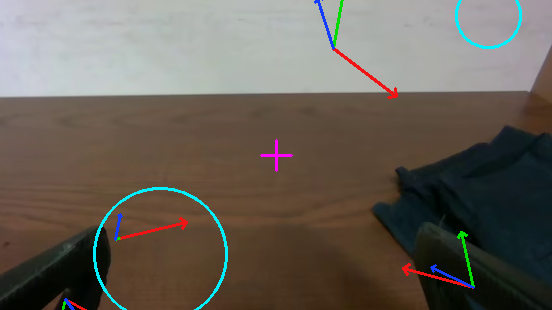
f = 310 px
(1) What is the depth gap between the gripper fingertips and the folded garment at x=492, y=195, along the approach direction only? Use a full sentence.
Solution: Ignoring sideways offset, the folded garment at x=492, y=195 is ahead of the fingertips along the tool axis by 20.2 cm.
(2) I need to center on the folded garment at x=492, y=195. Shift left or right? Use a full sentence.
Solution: Aligning the TCP with the folded garment at x=492, y=195 requires a shift to the right.
